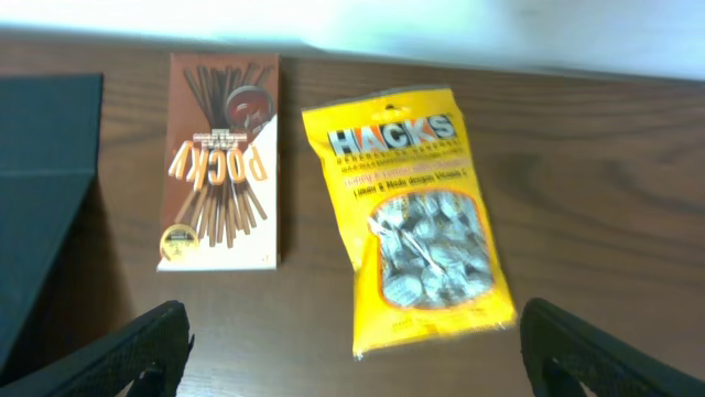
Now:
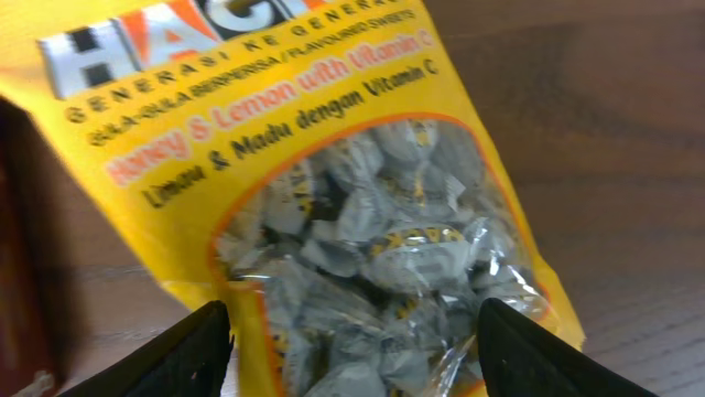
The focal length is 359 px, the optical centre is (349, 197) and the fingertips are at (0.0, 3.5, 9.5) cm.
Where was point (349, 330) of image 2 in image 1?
[411, 267]
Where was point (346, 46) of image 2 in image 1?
[431, 159]
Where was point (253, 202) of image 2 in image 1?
[385, 208]
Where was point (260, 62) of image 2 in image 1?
[396, 157]
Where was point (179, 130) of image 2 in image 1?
[370, 173]
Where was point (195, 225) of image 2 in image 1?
[364, 210]
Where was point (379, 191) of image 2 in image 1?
[433, 222]
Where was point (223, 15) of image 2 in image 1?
[389, 137]
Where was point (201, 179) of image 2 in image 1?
[374, 192]
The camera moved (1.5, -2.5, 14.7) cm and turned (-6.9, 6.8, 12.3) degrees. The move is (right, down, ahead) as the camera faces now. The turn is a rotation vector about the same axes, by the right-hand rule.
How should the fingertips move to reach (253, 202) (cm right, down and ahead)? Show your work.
Match in image 1: (385, 208)
Lens distortion: small
Without the rotation = (385, 208) rotated by (6.9, -6.8, -12.3) degrees = (339, 162)
Shift in x = 339 − 253 = 86 px
Pixels from centre = 339 − 349 = -10 px
Depth = (focal length × move right − pixels from centre × move ahead) / shift = (359 × 1.5 − (-10) × 14.7) / 86 = (538.5 − (-147)) / 86 = 685.5 / 86 = 8.0 cm
Right of the camera = (x − centre x) × depth / focal length = (253 − 349) × 8.0 / 359 = -2.1 cm
Down from the camera = (y − centre y) × depth / focal length = (202 − 197) × 8.0 / 359 = 0.1 cm
Offset = (right, down, depth) − fingertips = (-2.1, 0.1, 8.0) − (0.0, 3.5, 9.5) = (-2.1, -3.4, -1.5) cm
Between the fingers? no
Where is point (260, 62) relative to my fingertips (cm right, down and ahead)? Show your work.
Match in image 1: (396, 157)
Lens distortion: small
Without the rotation = (396, 157) rotated by (6.9, -6.8, -12.3) degrees = (340, 108)
Shift in x = 340 − 260 = 80 px
Pixels from centre = 340 − 349 = -9 px
Depth = (focal length × move right − pixels from centre × move ahead) / shift = (359 × 1.5 − (-9) × 14.7) / 80 = (538.5 − (-132.3)) / 80 = 670.8 / 80 = 8.4 cm
Right of the camera = (x − centre x) × depth / focal length = (260 − 349) × 8.4 / 359 = -2.1 cm
Down from the camera = (y − centre y) × depth / focal length = (62 − 197) × 8.4 / 359 = -3.2 cm
Offset = (right, down, depth) − fingertips = (-2.1, -3.2, 8.4) − (0.0, 3.5, 9.5) = (-2.1, -6.7, -1.1) cm
Between the fingers? no
